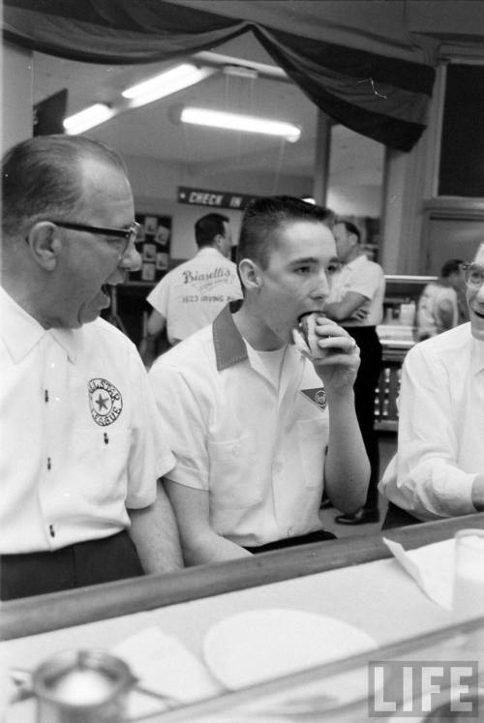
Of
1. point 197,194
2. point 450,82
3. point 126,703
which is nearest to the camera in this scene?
point 126,703

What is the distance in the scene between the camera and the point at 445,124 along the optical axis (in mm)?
6637

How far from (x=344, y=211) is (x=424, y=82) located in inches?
75.5

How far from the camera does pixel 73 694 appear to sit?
51 centimetres

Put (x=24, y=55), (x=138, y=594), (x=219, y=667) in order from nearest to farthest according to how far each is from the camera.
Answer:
1. (x=219, y=667)
2. (x=138, y=594)
3. (x=24, y=55)

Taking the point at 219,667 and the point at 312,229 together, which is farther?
the point at 312,229

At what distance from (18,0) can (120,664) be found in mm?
4004

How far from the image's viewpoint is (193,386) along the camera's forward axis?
1.65 meters

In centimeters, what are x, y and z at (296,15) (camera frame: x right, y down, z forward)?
(42, -264, 528)

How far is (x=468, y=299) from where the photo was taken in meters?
1.77

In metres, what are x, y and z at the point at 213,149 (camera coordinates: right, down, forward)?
(-0.44, -3.26, 10.63)

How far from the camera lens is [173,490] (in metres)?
1.60

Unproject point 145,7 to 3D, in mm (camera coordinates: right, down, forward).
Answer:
(-577, -2123, 4145)

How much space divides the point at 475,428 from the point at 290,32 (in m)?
4.29

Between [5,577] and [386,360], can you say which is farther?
[386,360]

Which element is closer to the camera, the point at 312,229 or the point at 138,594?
the point at 138,594

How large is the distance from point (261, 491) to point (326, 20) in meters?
4.88

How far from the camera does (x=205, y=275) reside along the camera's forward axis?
13.5ft

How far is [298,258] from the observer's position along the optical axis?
1691mm

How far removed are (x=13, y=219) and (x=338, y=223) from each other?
3844 mm

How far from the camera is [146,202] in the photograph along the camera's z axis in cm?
1157

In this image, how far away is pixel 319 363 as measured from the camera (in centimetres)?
157

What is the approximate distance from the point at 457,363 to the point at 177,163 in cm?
1047
